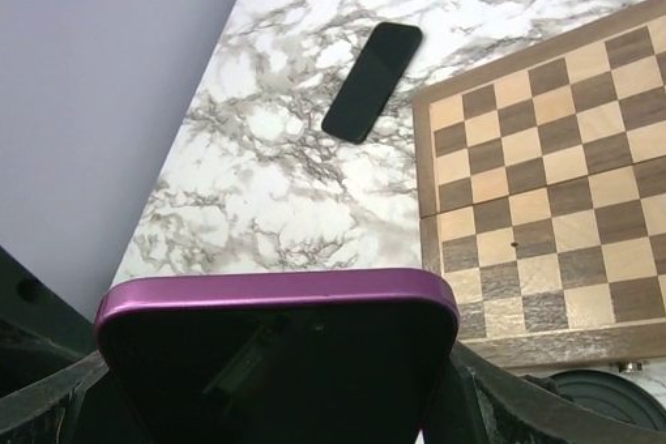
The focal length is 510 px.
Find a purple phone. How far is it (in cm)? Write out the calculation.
Pixel: (281, 389)
Opposite edges: (133, 406), (431, 395)
Size in pixels = √((431 − 133)² + (406 − 395)²) = 298 px
Actual size ≈ 6.7 cm
Distance from the camera = focal length × actual size / size in pixels = 510 × 6.7 / 298 = 11.5 cm
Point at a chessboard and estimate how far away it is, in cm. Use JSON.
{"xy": [571, 154], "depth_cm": 41.2}
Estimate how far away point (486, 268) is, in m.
0.427
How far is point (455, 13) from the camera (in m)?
0.557
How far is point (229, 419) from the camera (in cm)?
11.9
